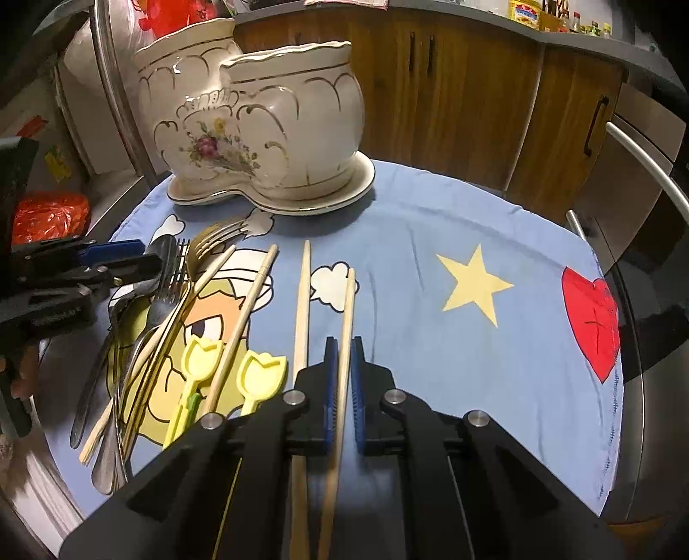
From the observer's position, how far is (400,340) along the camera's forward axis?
0.129m

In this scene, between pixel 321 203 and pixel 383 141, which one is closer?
pixel 321 203

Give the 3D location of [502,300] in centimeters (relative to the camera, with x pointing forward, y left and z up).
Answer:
(13.8, -9.7, -1.1)

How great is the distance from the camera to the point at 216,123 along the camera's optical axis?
12.9 cm

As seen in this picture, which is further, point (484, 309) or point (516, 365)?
point (484, 309)

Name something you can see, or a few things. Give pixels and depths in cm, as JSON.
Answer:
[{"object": "cloth", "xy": [431, 215], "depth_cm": 17.7}, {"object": "chopstick", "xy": [347, 315], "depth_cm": 13.9}]

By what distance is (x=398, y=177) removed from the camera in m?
0.210

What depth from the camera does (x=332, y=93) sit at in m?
0.115

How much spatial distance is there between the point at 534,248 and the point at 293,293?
6.91 inches

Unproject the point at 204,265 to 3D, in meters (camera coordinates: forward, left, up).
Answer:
(0.166, 0.094, 0.012)

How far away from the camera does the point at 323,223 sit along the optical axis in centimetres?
18.1

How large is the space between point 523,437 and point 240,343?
0.156 meters

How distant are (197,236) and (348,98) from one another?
0.422 feet

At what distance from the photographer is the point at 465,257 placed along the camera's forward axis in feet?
0.513

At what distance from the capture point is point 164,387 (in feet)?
0.378

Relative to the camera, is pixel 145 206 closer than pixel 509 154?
Yes

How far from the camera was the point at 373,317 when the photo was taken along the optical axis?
0.138 metres

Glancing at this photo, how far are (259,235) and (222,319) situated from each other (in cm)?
6.8
